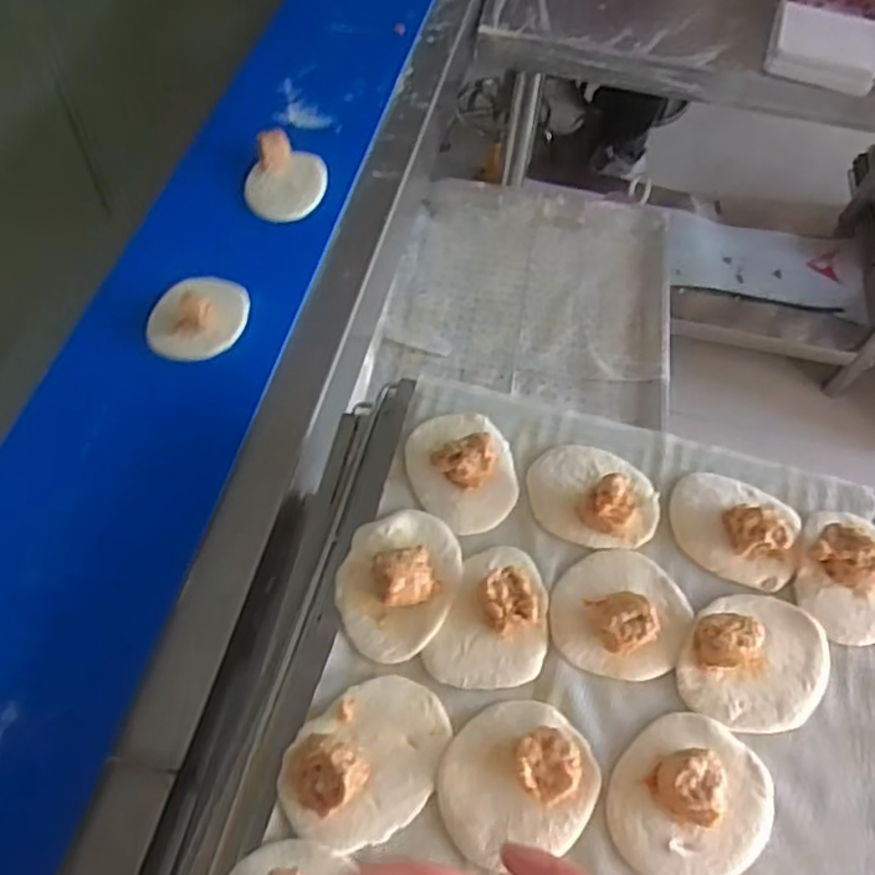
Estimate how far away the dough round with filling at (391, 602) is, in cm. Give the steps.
Edge pixels: (399, 510), (398, 664)
Real span ≈ 10.4 cm
Apparent span = √((399 − 398)² + (664 − 510)²) = 154 px
Focal length ≈ 740 px
Distance = focal length × real span / apparent span = 740 × 10.4 / 154 = 50.0 cm
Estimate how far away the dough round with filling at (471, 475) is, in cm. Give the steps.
Edge pixels: (461, 413), (461, 535)
Real span ≈ 9.1 cm
Apparent span = 535 − 413 = 122 px
Distance = focal length × real span / apparent span = 740 × 9.1 / 122 = 55.2 cm
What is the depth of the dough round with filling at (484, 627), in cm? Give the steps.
Edge pixels: (490, 547), (489, 690)
Real span ≈ 9.5 cm
Apparent span = √((490 − 489)² + (690 − 547)²) = 143 px
Distance = focal length × real span / apparent span = 740 × 9.5 / 143 = 49.2 cm
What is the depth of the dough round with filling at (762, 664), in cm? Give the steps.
Edge pixels: (675, 666), (830, 665)
Real span ≈ 10.3 cm
Apparent span = √((830 − 675)² + (666 − 665)²) = 155 px
Distance = focal length × real span / apparent span = 740 × 10.3 / 155 = 49.2 cm
